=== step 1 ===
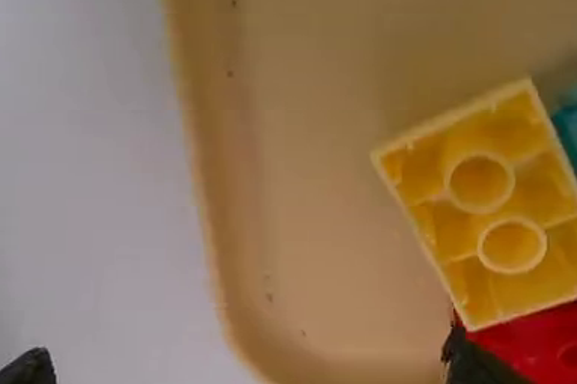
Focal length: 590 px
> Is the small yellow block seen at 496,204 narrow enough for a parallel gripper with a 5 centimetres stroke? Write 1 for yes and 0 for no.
1
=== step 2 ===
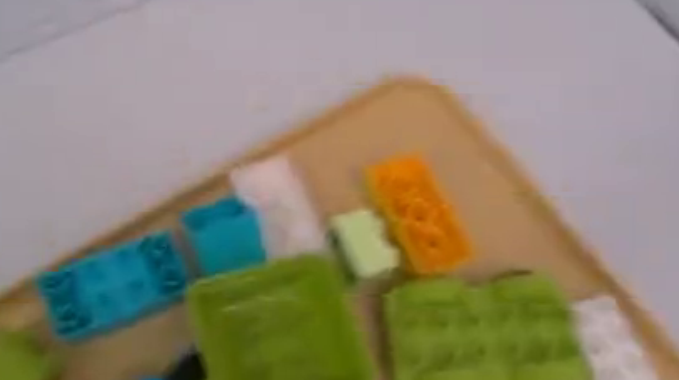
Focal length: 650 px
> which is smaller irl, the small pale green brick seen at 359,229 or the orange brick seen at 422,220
small pale green brick
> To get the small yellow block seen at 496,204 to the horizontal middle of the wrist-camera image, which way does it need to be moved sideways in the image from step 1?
left
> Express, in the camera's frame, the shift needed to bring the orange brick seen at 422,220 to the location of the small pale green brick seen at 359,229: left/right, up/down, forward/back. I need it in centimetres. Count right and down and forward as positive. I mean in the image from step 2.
(-3.5, 0.5, -2.0)
